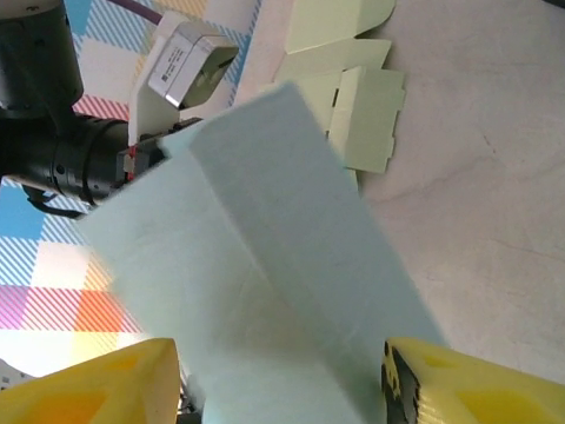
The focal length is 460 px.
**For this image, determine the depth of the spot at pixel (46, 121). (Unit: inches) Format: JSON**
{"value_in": 10.9}

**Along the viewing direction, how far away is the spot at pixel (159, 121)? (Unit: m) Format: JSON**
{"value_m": 0.266}

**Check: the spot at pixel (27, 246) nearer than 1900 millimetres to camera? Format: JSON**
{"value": true}

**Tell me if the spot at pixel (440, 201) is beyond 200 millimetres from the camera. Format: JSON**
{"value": true}

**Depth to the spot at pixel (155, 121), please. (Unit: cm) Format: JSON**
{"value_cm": 26.5}

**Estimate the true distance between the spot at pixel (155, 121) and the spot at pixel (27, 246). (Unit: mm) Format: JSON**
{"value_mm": 634}

